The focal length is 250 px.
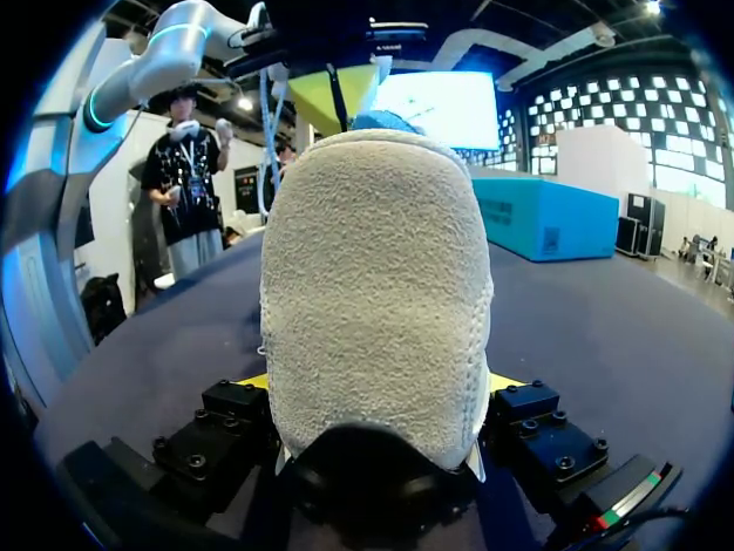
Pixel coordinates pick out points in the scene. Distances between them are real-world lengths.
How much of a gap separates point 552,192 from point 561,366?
1.036 feet

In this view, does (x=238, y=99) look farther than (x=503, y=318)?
Yes

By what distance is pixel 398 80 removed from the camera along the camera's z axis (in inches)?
55.26

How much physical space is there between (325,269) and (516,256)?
0.430m

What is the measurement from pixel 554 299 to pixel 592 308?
5.3cm

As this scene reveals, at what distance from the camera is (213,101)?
136.25 inches

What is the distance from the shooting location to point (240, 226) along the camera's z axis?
12.482 ft

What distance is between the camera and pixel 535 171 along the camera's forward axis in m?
4.234

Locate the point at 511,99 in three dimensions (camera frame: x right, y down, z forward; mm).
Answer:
(3248, -4127, 3872)

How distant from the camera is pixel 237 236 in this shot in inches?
151.22

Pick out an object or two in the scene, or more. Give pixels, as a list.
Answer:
- insole (384, 120)

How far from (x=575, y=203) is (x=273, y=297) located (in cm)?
48.7

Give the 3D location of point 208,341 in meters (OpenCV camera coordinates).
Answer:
(-0.150, 0.061, 0.191)

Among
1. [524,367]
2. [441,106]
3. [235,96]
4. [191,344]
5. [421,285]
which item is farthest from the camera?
[235,96]

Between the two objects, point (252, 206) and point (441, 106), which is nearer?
point (441, 106)

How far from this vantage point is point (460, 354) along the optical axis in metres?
0.054

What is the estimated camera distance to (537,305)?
8.52 inches

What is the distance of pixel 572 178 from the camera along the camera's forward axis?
134.91 inches
